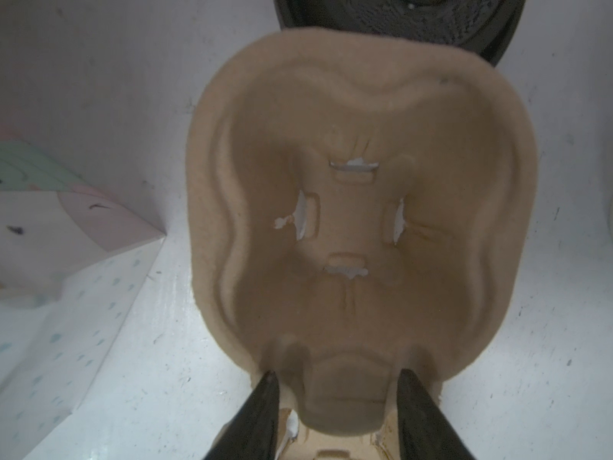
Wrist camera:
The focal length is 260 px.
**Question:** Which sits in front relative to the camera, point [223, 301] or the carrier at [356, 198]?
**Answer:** Point [223, 301].

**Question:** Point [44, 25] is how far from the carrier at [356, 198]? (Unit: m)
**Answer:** 0.143 metres.

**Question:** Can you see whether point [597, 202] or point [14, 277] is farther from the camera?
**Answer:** Point [597, 202].

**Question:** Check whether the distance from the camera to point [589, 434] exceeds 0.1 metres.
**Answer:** Yes.

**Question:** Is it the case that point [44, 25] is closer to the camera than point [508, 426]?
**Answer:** Yes.

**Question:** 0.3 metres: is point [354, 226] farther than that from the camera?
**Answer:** No.

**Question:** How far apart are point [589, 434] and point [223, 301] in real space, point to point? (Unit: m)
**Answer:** 0.218 metres.

